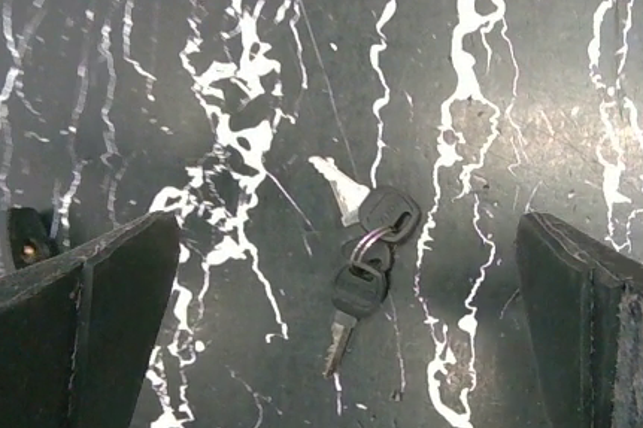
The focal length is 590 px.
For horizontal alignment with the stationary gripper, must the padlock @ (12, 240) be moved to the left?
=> Nope
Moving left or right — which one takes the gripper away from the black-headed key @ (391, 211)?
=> Left
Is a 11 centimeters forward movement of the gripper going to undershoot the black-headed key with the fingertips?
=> Nope
